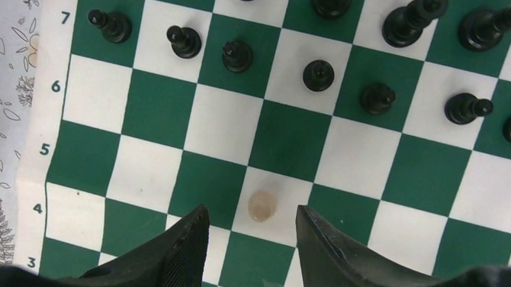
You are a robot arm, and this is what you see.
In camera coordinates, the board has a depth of seven inches.
